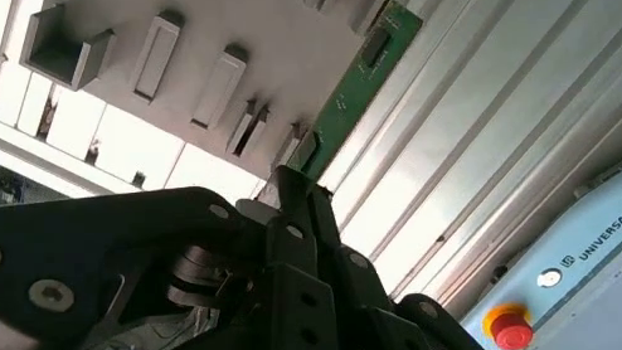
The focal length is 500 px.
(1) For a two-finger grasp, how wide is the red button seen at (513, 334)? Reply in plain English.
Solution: roughly 26 mm
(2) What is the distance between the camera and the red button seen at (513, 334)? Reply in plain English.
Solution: Close to 381 mm.
